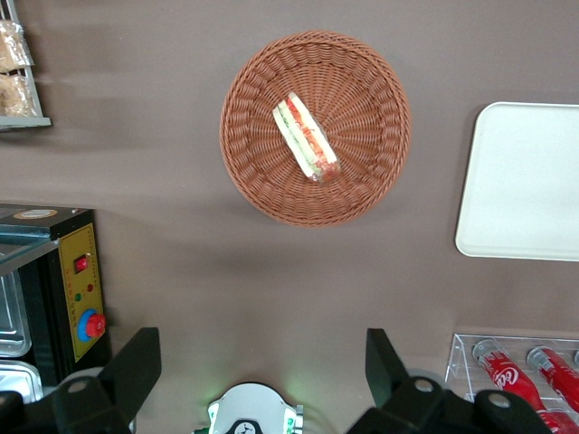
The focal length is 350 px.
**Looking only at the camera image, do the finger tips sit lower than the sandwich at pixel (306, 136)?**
Yes.

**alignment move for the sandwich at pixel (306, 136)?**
Jog 3.4 centimeters to the right and 11.5 centimeters up.

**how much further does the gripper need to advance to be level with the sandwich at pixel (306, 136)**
35.8 centimeters forward.

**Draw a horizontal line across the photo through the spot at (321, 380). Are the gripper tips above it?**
Yes.

